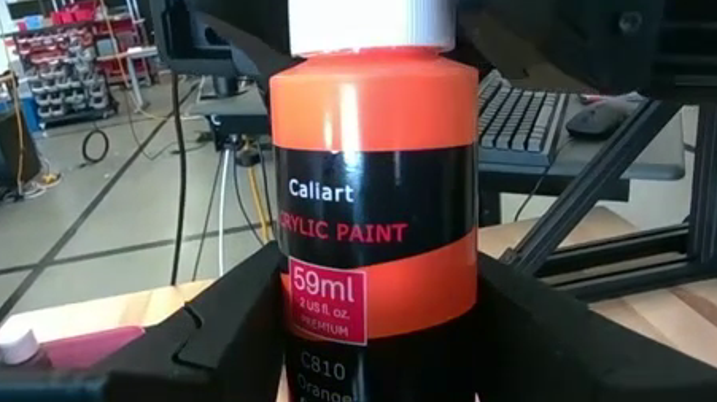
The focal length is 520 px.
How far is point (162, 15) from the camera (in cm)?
17.2
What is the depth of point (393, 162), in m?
0.075
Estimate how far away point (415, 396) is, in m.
0.080
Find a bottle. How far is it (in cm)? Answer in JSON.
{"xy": [371, 104], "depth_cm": 7.4}
